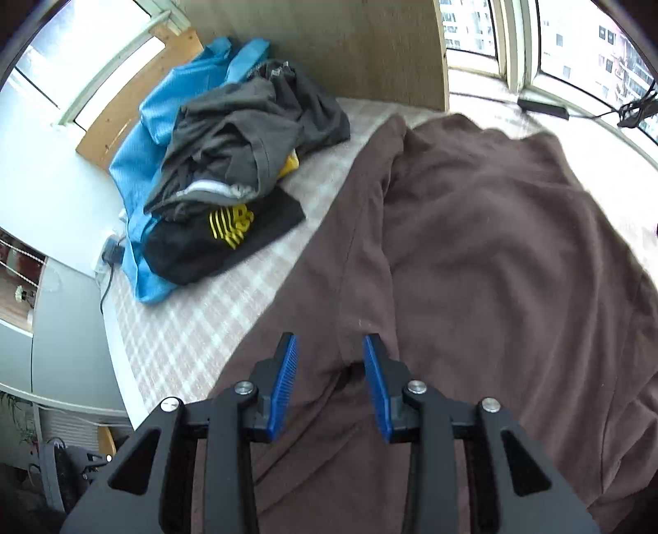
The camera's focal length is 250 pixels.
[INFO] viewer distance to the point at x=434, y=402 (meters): 0.07
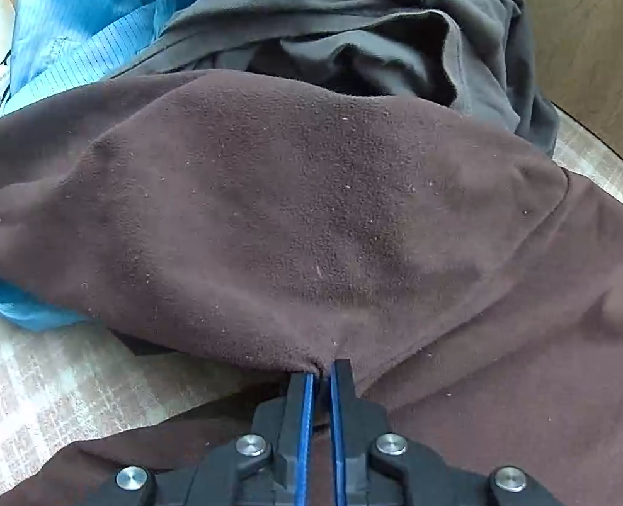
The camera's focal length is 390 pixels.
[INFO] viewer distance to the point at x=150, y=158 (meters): 0.12
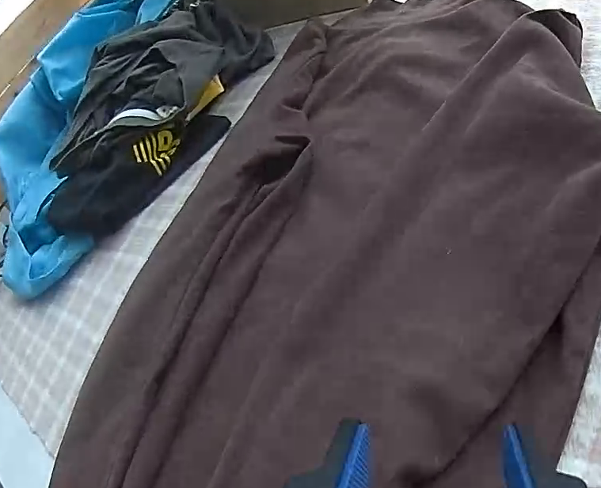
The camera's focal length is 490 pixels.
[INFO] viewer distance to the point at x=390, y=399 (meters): 0.21
